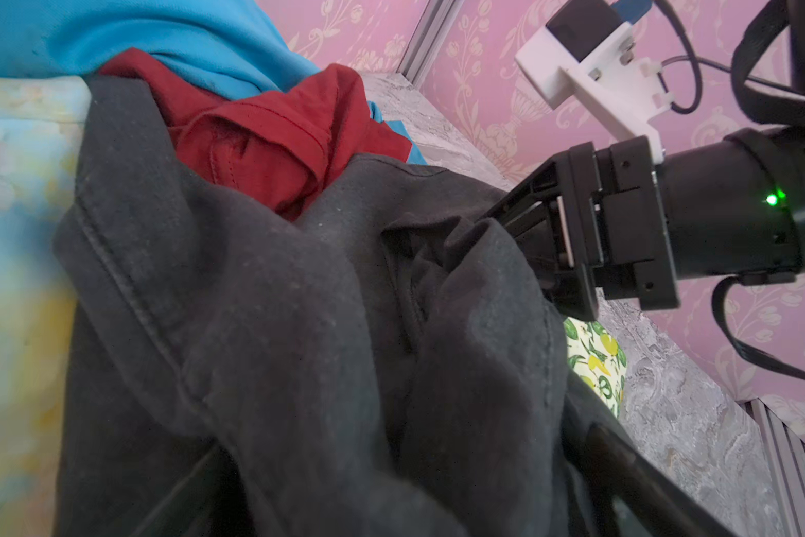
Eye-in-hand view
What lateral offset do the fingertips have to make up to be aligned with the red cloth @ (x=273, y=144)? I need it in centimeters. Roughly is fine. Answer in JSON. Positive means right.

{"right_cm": -8}

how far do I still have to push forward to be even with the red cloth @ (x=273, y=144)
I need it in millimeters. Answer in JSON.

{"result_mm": 142}

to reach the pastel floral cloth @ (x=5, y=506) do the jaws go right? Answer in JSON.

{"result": false}

